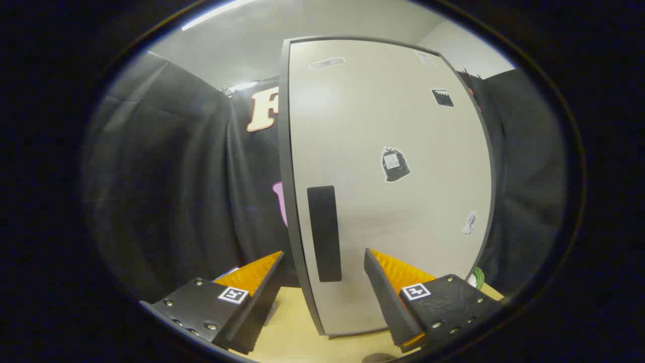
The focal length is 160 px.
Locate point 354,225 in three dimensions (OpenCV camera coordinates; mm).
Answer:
(36, 56, 210)

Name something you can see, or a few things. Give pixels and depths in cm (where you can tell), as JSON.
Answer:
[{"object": "small dark square", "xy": [442, 97]}, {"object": "light wooden floor", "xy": [292, 327]}, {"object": "cabinet", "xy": [387, 181], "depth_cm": 20.6}]

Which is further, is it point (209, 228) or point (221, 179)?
point (221, 179)

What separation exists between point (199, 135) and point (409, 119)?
0.847 meters

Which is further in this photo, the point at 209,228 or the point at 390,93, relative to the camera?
the point at 209,228

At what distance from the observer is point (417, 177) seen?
203mm

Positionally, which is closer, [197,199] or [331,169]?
[331,169]

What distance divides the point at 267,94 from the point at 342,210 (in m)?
0.885

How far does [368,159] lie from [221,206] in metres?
0.778

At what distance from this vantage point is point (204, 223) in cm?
59.1

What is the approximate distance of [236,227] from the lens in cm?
75.4

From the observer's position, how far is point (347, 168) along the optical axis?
0.209 metres

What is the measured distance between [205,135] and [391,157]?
84.4 centimetres

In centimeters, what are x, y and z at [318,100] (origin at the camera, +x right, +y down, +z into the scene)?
(-1.3, -14.7, 20.9)

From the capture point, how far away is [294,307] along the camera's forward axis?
1.587 feet

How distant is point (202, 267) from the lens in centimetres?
49.6

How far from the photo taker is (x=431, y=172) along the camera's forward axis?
0.201m

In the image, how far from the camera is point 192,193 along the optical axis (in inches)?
21.74
